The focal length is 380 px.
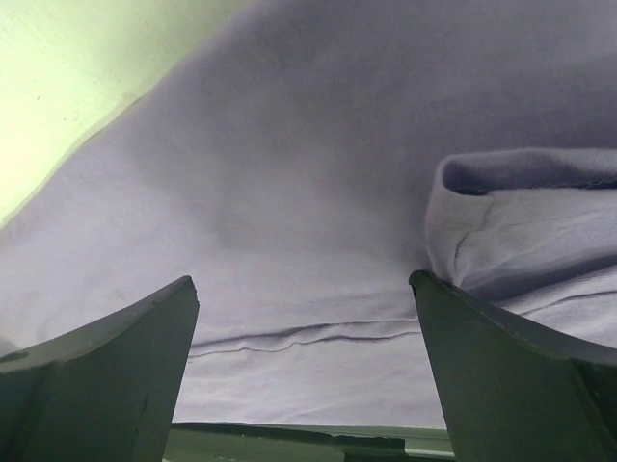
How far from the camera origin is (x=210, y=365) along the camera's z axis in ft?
0.854

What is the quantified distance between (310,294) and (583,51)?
0.417 ft

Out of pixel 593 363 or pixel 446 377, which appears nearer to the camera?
pixel 593 363

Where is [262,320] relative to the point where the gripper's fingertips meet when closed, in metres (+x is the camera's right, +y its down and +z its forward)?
(-0.026, 0.029, 0.052)

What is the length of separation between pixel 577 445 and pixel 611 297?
0.080 meters

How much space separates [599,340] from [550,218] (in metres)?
0.072

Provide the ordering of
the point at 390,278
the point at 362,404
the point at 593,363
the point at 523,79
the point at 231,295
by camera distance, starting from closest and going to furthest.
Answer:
the point at 593,363 → the point at 523,79 → the point at 390,278 → the point at 231,295 → the point at 362,404

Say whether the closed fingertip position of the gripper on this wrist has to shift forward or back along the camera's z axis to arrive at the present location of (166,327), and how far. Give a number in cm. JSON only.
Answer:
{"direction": "back", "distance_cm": 3.6}

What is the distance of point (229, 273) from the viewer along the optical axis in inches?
7.08

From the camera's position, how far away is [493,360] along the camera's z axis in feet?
0.282

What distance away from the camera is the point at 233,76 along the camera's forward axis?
0.106 meters

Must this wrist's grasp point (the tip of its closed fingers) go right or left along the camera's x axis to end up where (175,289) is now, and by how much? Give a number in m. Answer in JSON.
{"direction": "left", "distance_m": 0.045}

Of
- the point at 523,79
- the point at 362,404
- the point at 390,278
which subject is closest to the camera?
the point at 523,79

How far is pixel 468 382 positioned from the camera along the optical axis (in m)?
0.100

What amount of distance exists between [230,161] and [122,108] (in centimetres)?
4.7

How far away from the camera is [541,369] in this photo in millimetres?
68

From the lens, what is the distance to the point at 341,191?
0.407ft

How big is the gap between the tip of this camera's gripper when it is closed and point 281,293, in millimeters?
34

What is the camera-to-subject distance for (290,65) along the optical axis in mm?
99

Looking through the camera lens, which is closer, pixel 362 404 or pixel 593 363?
pixel 593 363

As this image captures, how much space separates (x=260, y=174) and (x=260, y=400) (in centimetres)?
21.4

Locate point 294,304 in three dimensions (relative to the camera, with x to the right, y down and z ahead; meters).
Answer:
(-0.009, 0.034, 0.183)

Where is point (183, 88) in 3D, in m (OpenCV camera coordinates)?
(-0.041, -0.047, 0.116)

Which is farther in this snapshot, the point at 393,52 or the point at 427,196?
the point at 427,196

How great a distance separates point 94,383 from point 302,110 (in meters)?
0.086

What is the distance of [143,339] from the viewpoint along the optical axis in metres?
0.098

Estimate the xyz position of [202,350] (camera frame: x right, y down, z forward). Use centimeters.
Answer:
(-7.4, 7.8, 24.9)
